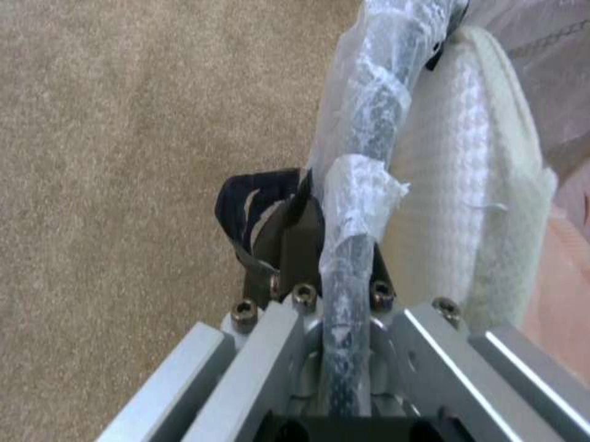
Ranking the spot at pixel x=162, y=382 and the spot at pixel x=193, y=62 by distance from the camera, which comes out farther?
The more distant is the spot at pixel x=193, y=62.
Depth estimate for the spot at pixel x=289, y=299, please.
102 mm or so.
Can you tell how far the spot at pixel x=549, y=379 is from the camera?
Its depth is about 69 mm.
